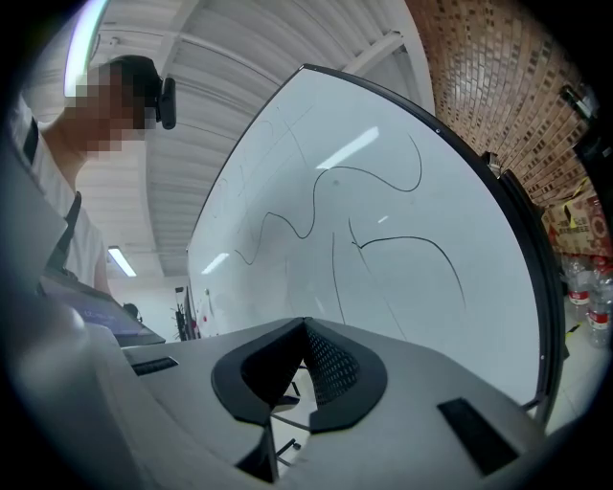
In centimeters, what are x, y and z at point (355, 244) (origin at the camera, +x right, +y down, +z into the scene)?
(6.3, 0.2, 17.2)

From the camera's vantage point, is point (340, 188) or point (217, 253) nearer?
point (340, 188)

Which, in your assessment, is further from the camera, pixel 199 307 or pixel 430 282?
pixel 199 307

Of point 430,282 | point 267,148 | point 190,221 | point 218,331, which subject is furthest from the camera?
point 190,221

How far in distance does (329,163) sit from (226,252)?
385 mm

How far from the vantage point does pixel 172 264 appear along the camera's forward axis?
9.953 ft

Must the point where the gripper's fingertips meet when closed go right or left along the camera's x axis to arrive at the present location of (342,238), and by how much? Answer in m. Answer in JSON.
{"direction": "right", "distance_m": 0.056}

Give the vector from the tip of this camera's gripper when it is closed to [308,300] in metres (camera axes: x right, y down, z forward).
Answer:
(0.014, 0.036, 0.104)

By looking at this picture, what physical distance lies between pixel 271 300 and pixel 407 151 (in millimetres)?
317

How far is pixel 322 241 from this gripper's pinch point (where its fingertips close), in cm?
11.5

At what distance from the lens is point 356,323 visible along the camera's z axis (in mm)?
162

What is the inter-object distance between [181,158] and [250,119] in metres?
0.998

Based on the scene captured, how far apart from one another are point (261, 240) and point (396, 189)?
257 mm

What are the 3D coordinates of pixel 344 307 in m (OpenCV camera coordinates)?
(0.052, 0.085, 0.175)

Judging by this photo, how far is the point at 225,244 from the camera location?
426mm

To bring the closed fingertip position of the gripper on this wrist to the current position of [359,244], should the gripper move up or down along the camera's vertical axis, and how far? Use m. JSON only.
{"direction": "up", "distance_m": 0.051}

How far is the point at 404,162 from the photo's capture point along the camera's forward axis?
0.444ft

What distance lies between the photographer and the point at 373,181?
0.160 m

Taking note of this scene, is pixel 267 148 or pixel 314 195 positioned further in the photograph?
pixel 267 148

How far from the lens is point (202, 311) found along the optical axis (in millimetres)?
602

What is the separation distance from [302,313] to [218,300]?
1.282 ft

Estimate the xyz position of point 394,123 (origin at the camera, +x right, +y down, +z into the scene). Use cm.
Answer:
(11.8, -15.7, 13.9)

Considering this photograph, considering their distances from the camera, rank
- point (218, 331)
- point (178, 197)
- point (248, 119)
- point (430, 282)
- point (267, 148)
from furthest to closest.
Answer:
point (178, 197)
point (248, 119)
point (218, 331)
point (267, 148)
point (430, 282)

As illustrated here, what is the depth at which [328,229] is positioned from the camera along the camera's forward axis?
19.8cm

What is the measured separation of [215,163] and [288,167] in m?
2.045

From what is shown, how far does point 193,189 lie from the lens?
1802 mm

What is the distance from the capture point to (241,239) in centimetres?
35.5
